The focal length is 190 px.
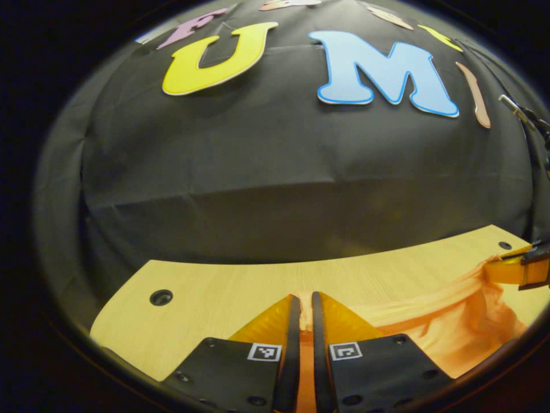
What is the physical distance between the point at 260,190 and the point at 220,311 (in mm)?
262

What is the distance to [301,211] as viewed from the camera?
0.358 metres

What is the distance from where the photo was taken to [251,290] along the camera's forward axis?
1.009 ft

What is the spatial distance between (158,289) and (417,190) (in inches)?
24.73

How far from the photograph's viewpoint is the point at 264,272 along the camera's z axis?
0.367 meters

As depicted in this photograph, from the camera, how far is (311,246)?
377mm

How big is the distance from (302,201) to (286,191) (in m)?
0.037

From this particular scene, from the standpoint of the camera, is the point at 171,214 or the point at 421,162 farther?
the point at 171,214

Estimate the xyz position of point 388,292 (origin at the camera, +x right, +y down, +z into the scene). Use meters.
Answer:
(0.186, 0.168, 0.233)

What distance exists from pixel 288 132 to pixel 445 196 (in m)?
0.414

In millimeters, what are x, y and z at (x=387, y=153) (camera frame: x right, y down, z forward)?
(222, -126, 306)

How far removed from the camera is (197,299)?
0.278 meters

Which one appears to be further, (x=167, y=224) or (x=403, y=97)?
(x=167, y=224)

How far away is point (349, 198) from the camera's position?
0.339 m

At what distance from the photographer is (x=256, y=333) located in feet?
0.258

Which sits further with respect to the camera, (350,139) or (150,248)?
(150,248)

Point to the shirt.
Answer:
[454,320]

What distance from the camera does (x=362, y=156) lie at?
31.6cm
